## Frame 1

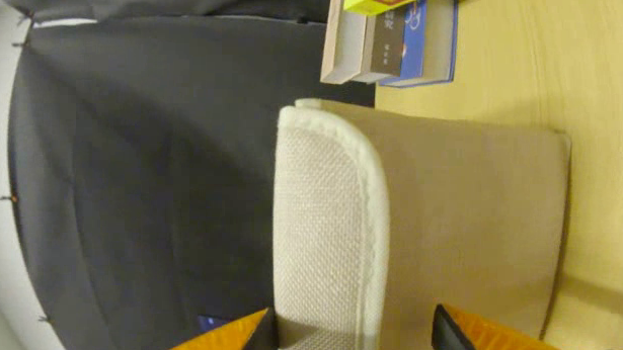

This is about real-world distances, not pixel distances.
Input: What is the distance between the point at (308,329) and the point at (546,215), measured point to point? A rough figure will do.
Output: roughly 15 cm
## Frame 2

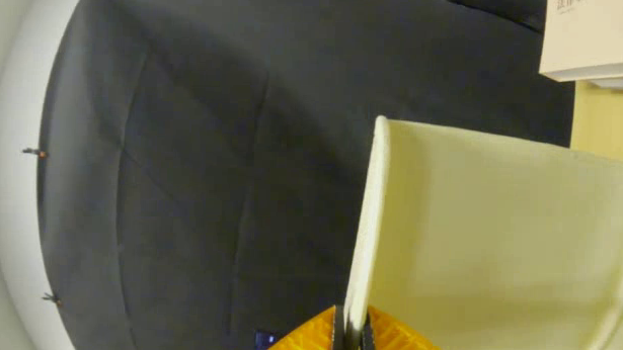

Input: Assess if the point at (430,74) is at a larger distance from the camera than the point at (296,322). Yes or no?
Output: no
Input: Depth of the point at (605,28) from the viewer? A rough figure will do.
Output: roughly 21 cm
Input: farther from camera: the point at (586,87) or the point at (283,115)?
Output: the point at (283,115)
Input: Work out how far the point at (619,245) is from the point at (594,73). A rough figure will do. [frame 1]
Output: roughly 12 cm
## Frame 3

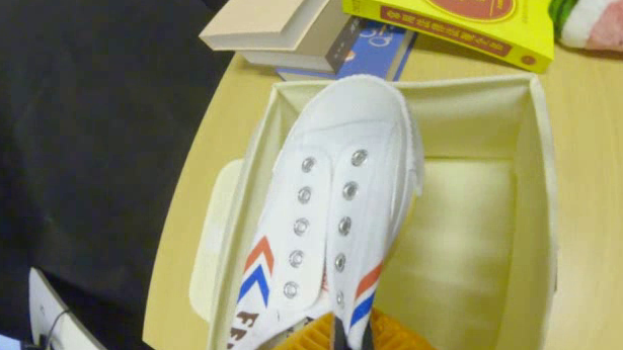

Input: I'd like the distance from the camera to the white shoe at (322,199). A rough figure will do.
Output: roughly 15 cm
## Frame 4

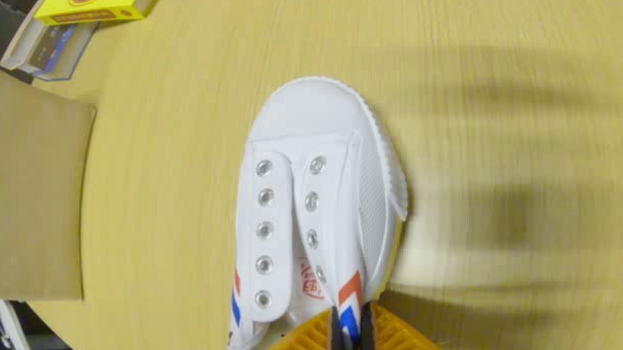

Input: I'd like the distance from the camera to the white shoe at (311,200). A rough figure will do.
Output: roughly 15 cm
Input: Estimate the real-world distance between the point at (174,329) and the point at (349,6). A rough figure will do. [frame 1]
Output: roughly 129 cm
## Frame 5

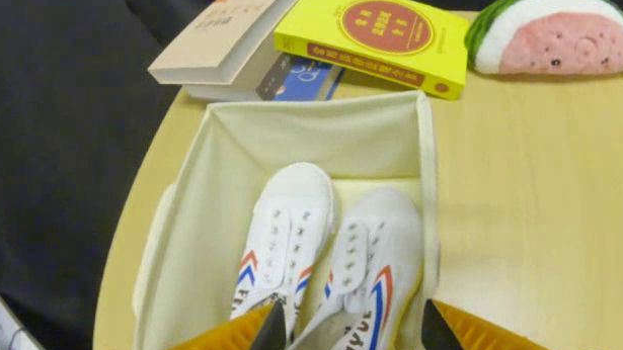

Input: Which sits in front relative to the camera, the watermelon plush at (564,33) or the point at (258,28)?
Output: the watermelon plush at (564,33)
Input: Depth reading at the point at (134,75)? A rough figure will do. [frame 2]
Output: roughly 87 cm
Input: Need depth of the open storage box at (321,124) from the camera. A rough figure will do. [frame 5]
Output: roughly 25 cm
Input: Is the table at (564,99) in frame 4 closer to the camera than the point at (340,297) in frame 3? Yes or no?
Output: no
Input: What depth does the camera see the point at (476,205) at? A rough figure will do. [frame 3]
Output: roughly 29 cm
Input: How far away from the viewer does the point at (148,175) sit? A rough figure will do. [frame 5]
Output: roughly 48 cm
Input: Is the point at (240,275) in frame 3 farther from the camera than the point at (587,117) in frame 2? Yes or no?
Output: no
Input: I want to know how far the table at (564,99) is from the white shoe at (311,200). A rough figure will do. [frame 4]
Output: roughly 16 cm
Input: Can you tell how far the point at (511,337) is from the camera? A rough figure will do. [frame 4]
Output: roughly 13 cm
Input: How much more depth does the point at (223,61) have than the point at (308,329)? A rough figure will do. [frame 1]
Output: roughly 84 cm
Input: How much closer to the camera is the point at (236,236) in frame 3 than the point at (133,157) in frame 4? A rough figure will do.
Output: 6 cm
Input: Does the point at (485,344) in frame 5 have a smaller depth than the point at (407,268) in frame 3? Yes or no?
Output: yes
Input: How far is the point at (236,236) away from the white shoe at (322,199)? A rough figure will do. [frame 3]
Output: roughly 9 cm
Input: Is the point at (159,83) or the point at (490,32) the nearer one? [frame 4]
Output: the point at (490,32)
